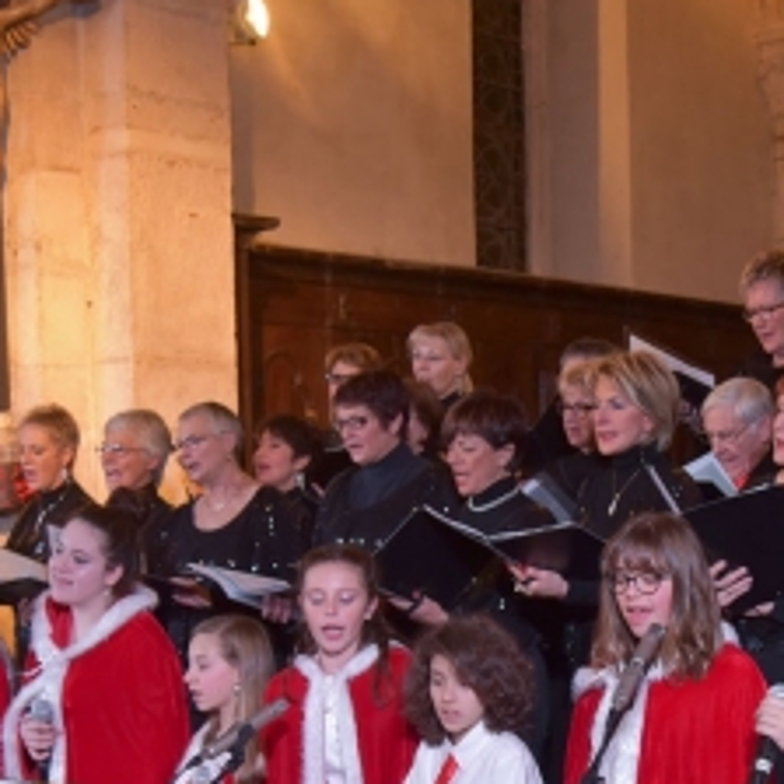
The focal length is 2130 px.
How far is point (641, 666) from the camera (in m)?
3.999
